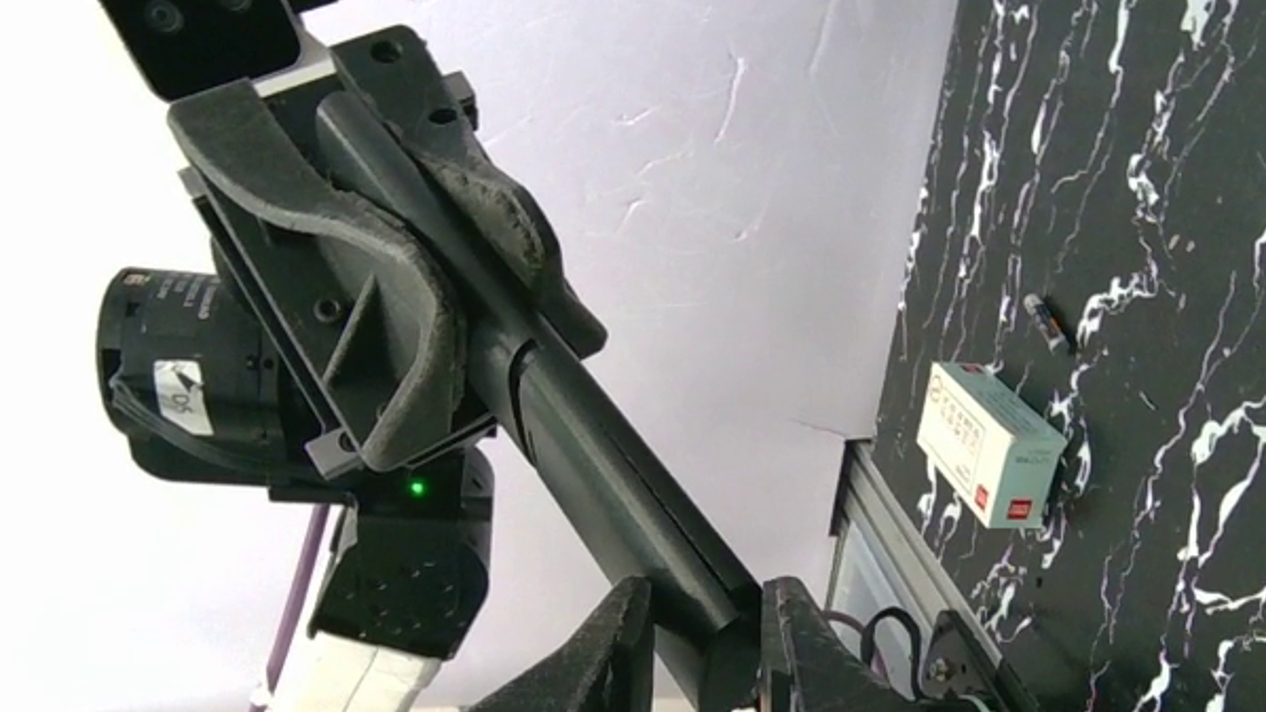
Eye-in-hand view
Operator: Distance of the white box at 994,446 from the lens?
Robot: It's about 0.493 m away.
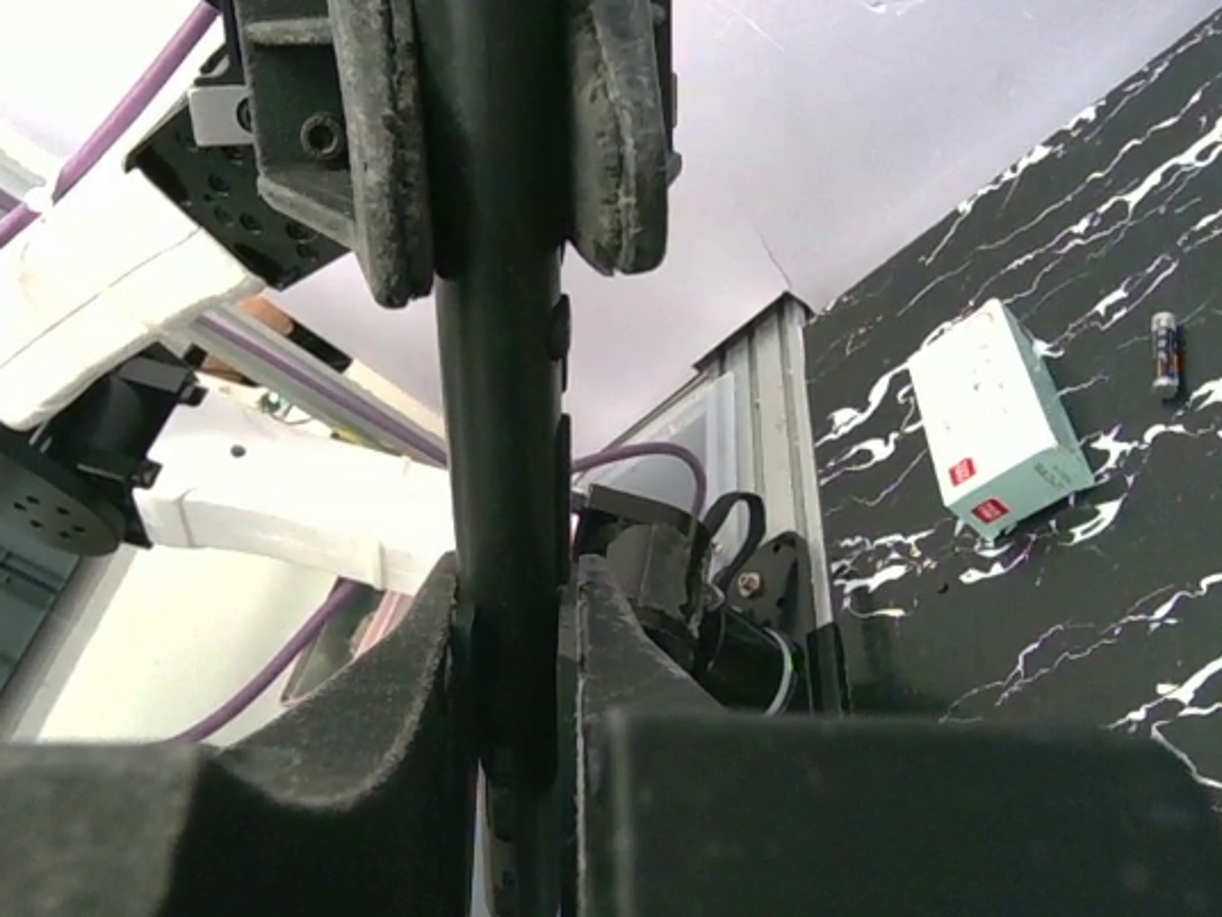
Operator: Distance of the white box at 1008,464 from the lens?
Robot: It's about 0.434 m away.
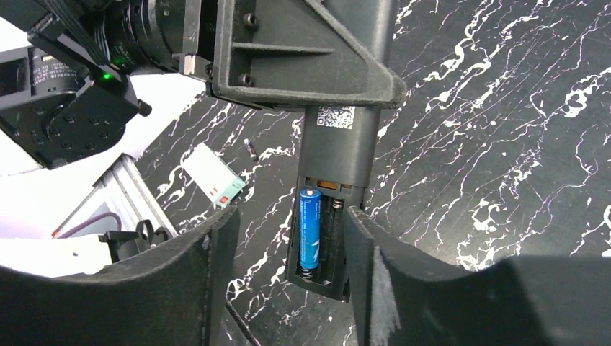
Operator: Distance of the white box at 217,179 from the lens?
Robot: It's about 0.519 m away.
